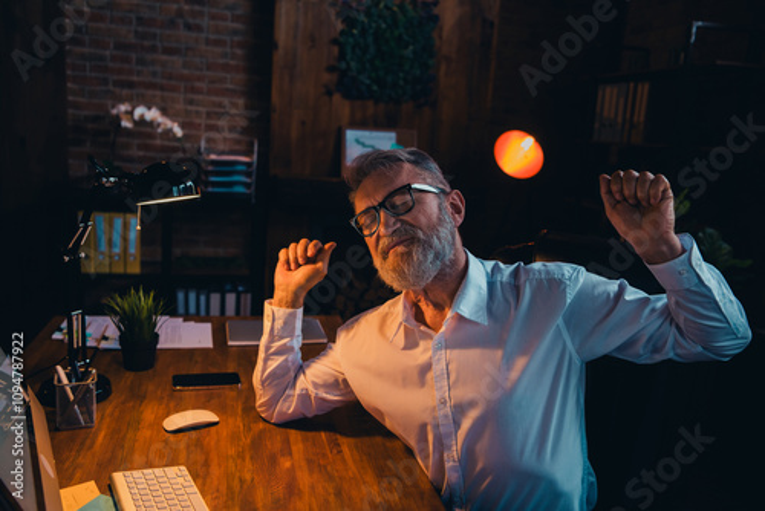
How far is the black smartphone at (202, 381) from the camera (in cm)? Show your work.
Opposite edges: (171, 382), (240, 379)
Actual span parallel to the image plane ≈ 20.0 cm
Apparent span = √((240 - 171)² + (382 - 379)²) = 69 px
Focal length ≈ 600 px
Depth = focal length × actual span / apparent span = 600 × 20.0 / 69 = 173.9 cm
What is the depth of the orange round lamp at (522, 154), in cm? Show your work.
Opposite edges: (493, 154), (543, 154)
Actual span parallel to the image plane ≈ 21.3 cm
Apparent span = 543 - 493 = 50 px
Depth = focal length × actual span / apparent span = 600 × 21.3 / 50 = 255.6 cm
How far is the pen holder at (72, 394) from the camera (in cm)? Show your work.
Opposite edges: (60, 365), (60, 430)
Actual span parallel to the image plane ≈ 15.4 cm
Apparent span = 430 - 365 = 65 px
Depth = focal length × actual span / apparent span = 600 × 15.4 / 65 = 142.2 cm
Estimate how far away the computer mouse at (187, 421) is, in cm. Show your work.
Opposite edges: (162, 425), (216, 414)
Actual span parallel to the image plane ≈ 13.7 cm
Apparent span = √((216 - 162)² + (425 - 414)²) = 55 px
Depth = focal length × actual span / apparent span = 600 × 13.7 / 55 = 149.5 cm
